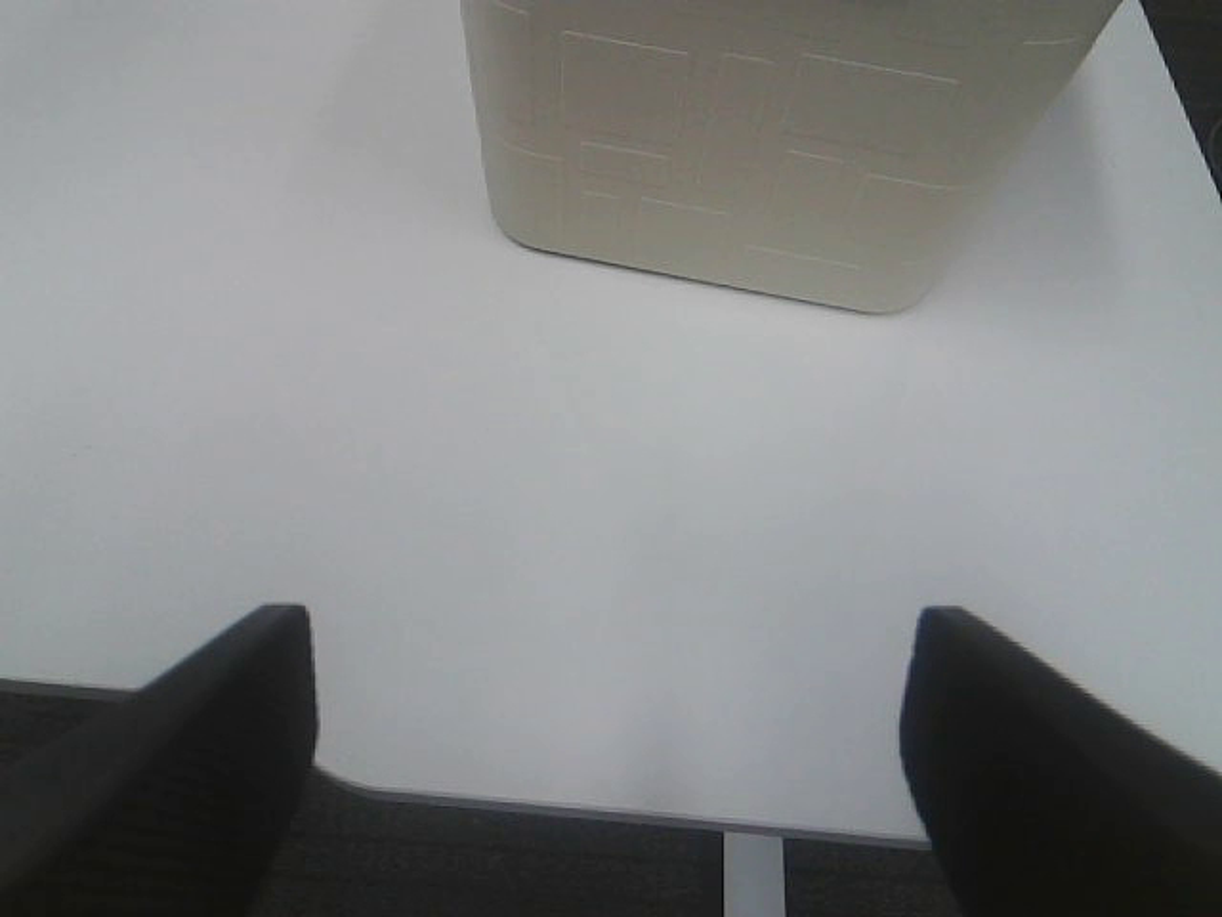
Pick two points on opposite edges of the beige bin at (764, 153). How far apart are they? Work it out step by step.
True size ~ 17.9 cm
Edge pixels: (482, 157), (1009, 157)
Size in the image = 1009 - 482 = 527 px
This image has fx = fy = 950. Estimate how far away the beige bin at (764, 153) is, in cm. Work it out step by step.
Distance from the camera = focal length * true size / size in the image = 950 * 17.9 / 527 = 32.3 cm
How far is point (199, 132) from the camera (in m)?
0.43
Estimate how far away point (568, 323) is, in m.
0.38
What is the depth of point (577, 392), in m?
0.35
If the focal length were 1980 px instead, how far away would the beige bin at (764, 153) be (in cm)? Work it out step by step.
Distance from the camera = focal length * true size / size in the image = 1980 * 17.9 / 527 = 67.3 cm
